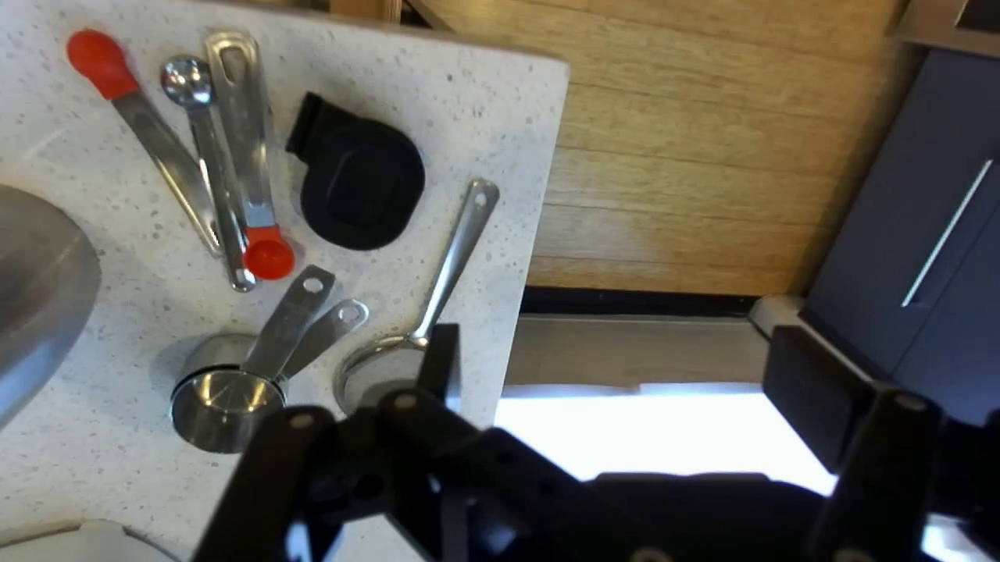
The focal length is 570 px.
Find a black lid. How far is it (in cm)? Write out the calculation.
Location: (362, 184)
Edges: (325, 239), (373, 119)
Size in the image = √((373 - 325)² + (239 - 119)²) = 129 px
Physical size ≈ 6.3 cm
Depth = focal length · physical size / size in the image = 570 · 6.3 / 129 = 27.8 cm
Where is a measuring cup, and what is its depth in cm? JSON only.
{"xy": [226, 410], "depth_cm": 30.2}
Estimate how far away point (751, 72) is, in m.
1.29
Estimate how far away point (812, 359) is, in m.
0.14
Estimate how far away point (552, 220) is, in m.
1.38
